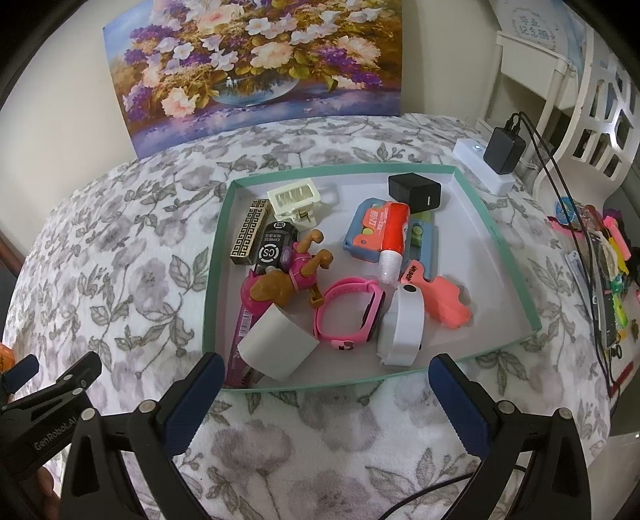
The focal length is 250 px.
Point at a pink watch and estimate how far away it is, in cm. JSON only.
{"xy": [345, 286], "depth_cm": 20.4}
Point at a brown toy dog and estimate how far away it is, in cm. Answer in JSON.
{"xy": [276, 286], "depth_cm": 17.6}
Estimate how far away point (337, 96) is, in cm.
37.0
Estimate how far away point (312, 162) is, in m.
0.32
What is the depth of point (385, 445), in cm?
15.3
